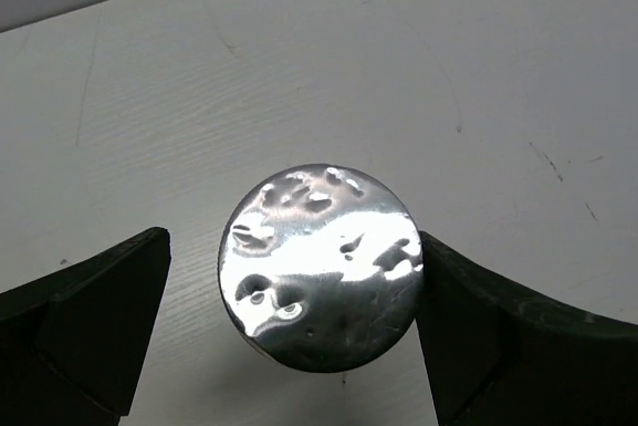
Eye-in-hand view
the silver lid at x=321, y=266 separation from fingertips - 3.4 centimeters
